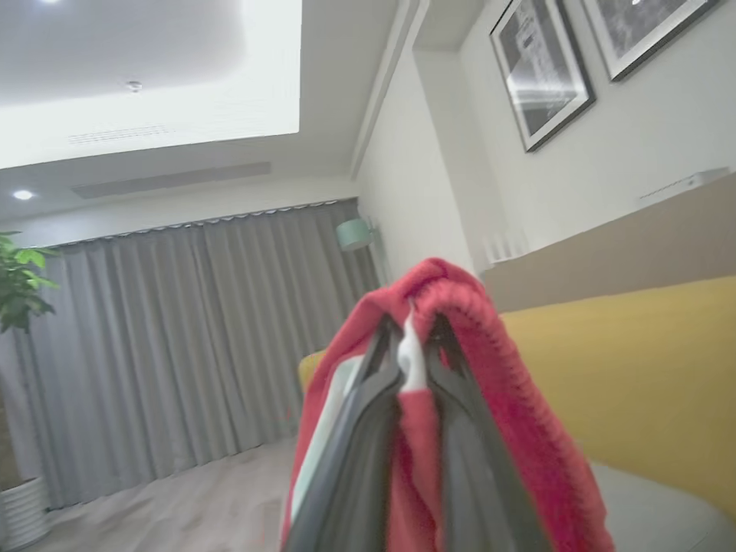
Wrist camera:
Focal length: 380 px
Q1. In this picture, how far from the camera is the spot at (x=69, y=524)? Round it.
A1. Measured from the camera, the spot at (x=69, y=524) is 248 cm away.

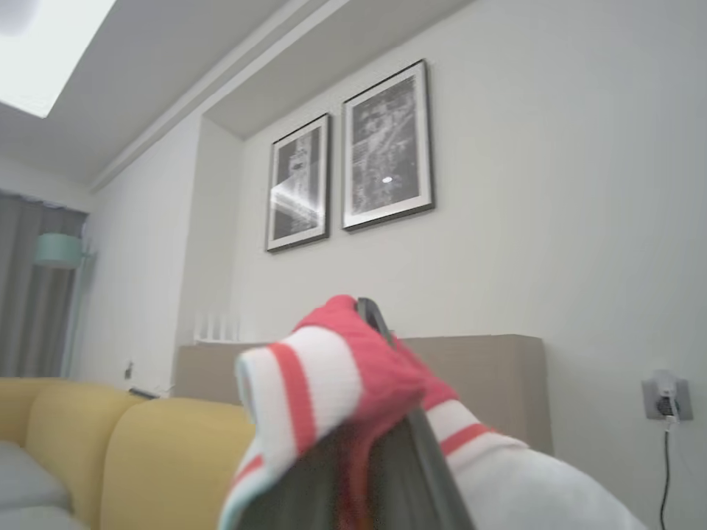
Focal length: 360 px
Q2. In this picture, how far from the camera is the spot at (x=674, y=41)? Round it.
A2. Measured from the camera, the spot at (x=674, y=41) is 93 cm away.

